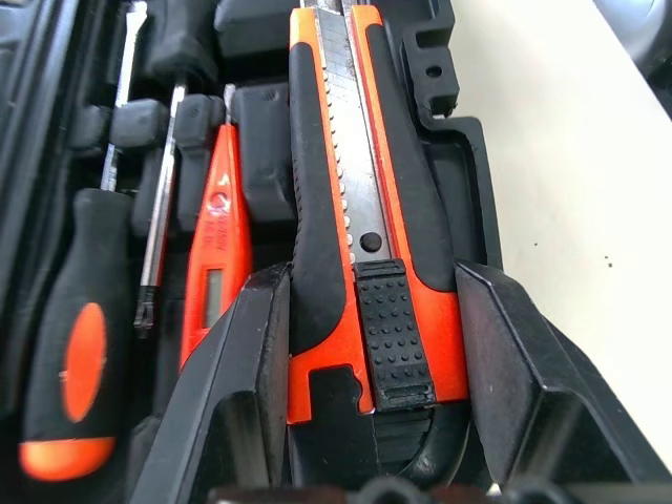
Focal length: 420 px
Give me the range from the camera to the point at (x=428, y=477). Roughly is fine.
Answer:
9 cm
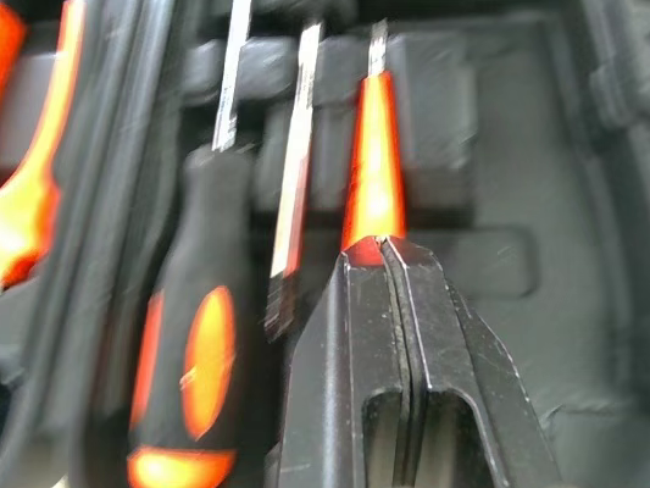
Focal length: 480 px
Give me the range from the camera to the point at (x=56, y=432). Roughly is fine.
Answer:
11 cm
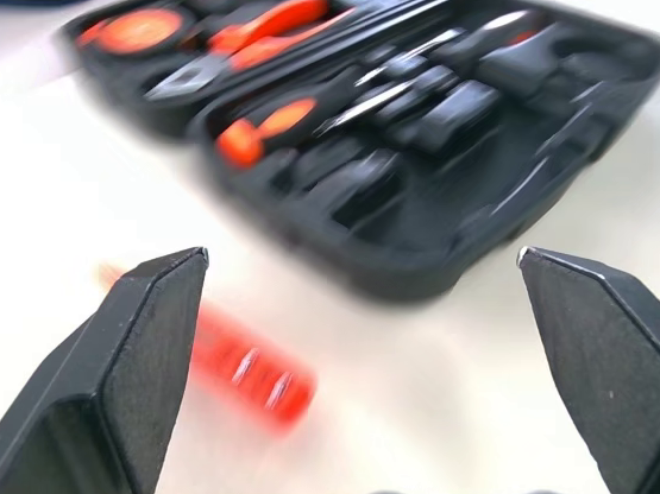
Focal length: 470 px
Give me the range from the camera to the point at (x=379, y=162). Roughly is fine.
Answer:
20 cm
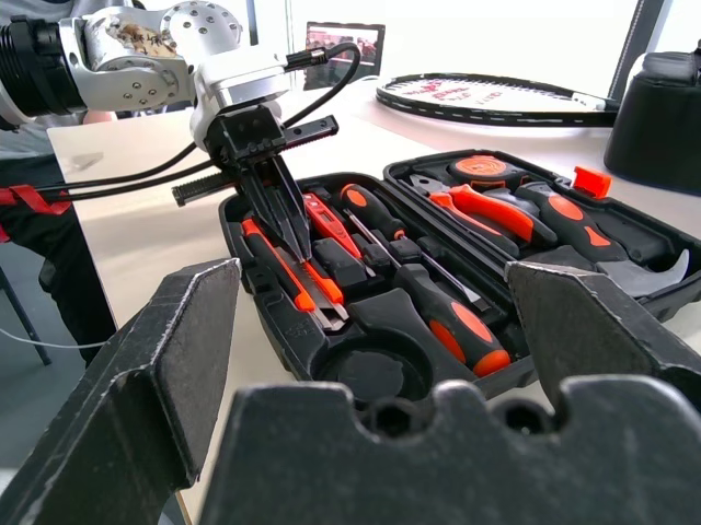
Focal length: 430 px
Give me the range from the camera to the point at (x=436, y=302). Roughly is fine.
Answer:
25 cm
